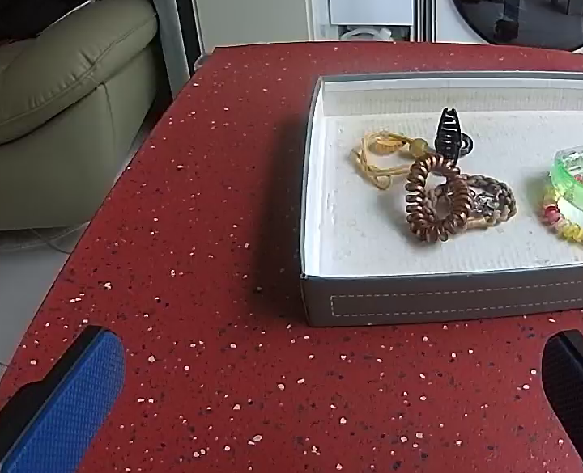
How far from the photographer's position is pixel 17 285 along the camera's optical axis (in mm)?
1078

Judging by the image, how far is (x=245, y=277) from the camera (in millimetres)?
277

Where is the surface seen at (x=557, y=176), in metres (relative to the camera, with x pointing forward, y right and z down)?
(0.268, 0.159, -0.033)

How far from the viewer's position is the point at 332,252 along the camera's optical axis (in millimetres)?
277

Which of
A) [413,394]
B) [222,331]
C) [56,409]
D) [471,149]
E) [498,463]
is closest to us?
[56,409]

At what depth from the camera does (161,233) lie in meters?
0.315

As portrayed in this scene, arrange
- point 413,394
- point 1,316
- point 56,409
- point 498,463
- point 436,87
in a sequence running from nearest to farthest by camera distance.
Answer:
point 56,409 → point 498,463 → point 413,394 → point 436,87 → point 1,316

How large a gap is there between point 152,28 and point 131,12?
0.085 meters

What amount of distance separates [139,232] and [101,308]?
65mm

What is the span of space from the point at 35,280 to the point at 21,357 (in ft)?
3.147

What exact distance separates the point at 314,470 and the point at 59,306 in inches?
7.01

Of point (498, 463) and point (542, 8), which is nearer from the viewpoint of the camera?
point (498, 463)

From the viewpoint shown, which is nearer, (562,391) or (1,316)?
(562,391)

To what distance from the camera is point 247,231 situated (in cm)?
30.5

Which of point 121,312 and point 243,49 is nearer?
point 121,312

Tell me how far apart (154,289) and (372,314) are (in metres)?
0.126

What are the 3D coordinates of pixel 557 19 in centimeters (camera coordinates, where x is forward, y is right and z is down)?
(108.6, 69.5, -56.0)

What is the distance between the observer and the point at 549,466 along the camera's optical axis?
17.1 cm

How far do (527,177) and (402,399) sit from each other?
179mm

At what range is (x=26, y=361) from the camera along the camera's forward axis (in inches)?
9.64

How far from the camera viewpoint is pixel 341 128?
372mm

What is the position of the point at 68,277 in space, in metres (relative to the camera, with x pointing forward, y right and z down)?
(0.292, -0.140, 0.028)

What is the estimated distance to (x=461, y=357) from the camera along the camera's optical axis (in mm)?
219
